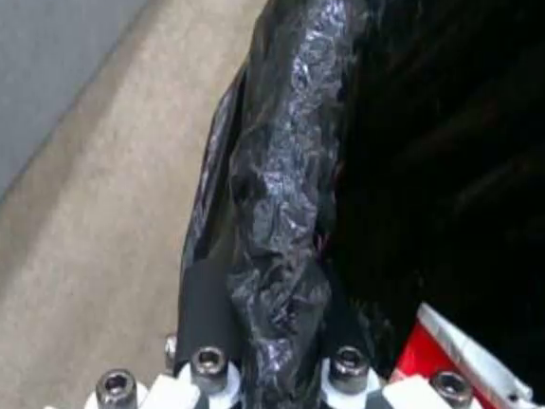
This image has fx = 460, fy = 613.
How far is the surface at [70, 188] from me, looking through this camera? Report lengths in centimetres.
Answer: 50.6 centimetres.
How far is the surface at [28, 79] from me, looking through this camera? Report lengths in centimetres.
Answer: 46.3 centimetres.
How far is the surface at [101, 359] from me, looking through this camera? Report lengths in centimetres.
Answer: 42.9 centimetres.
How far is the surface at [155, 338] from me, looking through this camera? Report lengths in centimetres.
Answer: 44.3 centimetres.
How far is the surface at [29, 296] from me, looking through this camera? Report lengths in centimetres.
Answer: 44.8 centimetres.
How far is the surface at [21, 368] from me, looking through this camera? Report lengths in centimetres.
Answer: 41.7 centimetres.
